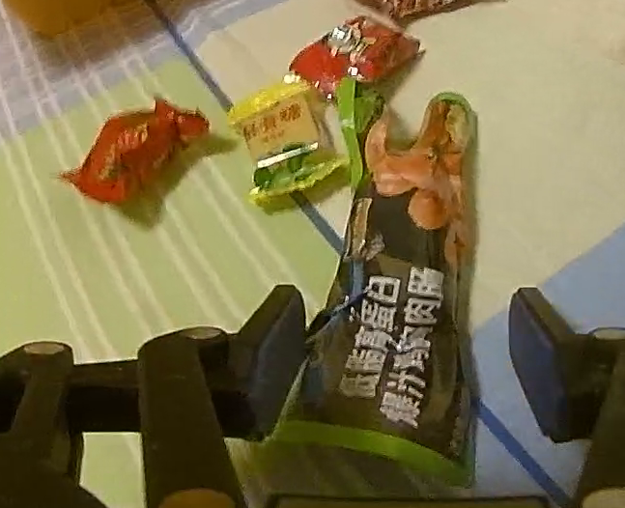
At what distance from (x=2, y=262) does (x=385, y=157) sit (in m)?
0.121

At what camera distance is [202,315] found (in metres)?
0.191

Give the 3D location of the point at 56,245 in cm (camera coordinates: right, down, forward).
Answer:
(-7.8, 0.0, 21.0)

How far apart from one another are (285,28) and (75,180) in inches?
3.76

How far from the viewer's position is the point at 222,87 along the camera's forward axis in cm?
24.0

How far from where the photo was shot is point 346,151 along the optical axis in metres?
0.204

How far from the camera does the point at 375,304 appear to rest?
0.156 m

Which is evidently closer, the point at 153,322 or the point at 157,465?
the point at 157,465

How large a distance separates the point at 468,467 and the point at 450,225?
0.196 feet

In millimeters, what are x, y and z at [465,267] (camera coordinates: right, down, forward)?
(40, 4, 188)

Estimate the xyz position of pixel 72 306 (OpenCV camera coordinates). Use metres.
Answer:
(-0.068, 0.016, 0.197)

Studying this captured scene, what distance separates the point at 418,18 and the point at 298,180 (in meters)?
0.084

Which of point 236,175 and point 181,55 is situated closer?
point 236,175

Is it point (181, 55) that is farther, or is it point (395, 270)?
point (181, 55)

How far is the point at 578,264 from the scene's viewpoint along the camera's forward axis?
0.182 metres

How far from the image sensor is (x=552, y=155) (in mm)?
203

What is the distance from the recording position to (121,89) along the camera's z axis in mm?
246

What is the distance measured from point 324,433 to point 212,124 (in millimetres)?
121

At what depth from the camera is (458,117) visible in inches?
7.93

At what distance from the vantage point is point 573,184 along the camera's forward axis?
196 millimetres

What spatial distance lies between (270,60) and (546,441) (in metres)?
0.155

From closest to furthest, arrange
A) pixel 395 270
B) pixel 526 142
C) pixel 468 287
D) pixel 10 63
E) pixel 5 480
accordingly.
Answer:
pixel 5 480, pixel 395 270, pixel 468 287, pixel 526 142, pixel 10 63

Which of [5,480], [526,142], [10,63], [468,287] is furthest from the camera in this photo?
[10,63]
